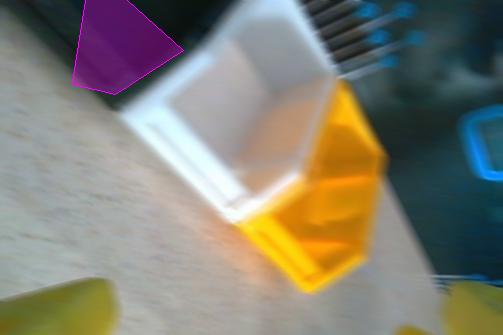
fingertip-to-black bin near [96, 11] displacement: 13.1 centimetres to the left, 6.3 centimetres up and 19.8 centimetres forward
